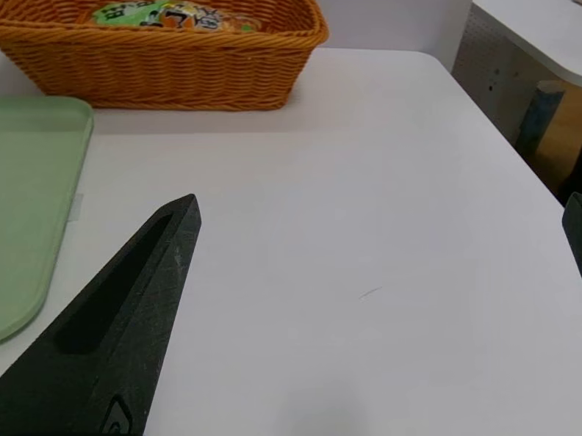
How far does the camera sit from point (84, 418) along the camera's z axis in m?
0.07

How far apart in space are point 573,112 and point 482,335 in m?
2.34

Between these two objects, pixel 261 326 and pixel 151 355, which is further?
pixel 261 326

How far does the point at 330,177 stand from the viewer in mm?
417

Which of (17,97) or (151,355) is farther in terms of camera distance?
(17,97)

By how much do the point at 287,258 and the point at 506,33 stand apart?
65.3 centimetres

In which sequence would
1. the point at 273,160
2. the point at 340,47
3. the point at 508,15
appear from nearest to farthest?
the point at 273,160, the point at 340,47, the point at 508,15

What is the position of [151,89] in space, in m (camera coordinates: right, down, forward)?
(-0.128, -0.119, 0.461)

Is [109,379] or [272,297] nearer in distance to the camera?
[109,379]

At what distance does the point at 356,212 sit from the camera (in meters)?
0.38

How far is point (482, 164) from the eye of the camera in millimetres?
446

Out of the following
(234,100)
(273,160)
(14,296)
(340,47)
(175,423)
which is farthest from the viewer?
(340,47)

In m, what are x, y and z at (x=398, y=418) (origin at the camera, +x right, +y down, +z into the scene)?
(0.059, 0.110, 0.253)

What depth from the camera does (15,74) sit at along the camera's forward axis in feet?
1.69

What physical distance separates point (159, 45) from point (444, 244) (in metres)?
0.28

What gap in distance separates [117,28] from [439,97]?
1.128 feet

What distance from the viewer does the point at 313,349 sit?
0.931ft

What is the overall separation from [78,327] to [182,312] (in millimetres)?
225

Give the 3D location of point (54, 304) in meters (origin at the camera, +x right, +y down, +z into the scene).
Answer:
(-0.142, 0.053, 0.302)

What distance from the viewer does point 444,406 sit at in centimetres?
25.9

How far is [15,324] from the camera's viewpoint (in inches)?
11.19

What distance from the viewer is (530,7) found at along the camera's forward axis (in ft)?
2.81

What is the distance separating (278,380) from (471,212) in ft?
0.73
